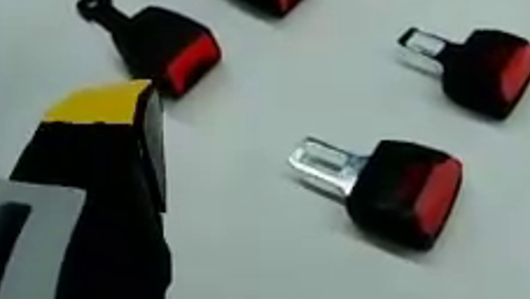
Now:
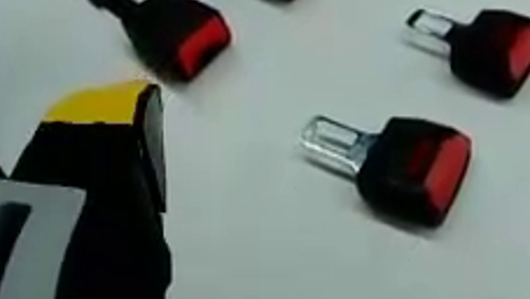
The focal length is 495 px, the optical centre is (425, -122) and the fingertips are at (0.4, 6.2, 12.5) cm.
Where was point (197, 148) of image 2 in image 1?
[190, 164]
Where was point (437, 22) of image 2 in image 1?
[429, 41]
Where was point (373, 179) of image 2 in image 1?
[362, 202]
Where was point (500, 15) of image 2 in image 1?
[494, 35]
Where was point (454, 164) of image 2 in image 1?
[444, 189]
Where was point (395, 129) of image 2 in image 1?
[386, 152]
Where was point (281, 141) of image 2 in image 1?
[271, 160]
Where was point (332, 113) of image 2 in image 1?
[322, 134]
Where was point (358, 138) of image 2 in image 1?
[348, 160]
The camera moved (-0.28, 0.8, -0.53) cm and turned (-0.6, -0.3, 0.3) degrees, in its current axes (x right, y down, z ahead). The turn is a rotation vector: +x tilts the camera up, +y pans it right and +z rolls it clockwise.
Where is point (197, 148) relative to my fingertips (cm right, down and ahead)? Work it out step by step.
Same point in image 1: (190, 164)
Lens distortion: too large to triangulate
Depth by eye ≈ 24.0 cm
Right of the camera ≈ -13.6 cm
Down from the camera ≈ 16.1 cm
Offset = (right, down, depth) - fingertips = (-13.6, 16.1, 24.0) - (0.4, 6.2, 12.5) = (-14.0, 9.9, 11.5) cm
Is that point where the fingertips would close? no
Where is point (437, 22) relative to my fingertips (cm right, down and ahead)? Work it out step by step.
Same point in image 1: (429, 41)
Lens distortion: too large to triangulate
Depth by eye ≈ 33.8 cm
Right of the camera ≈ 0.9 cm
Down from the camera ≈ 10.1 cm
Offset = (right, down, depth) - fingertips = (0.9, 10.1, 33.8) - (0.4, 6.2, 12.5) = (0.5, 3.9, 21.3) cm
Is that point where the fingertips would close? no
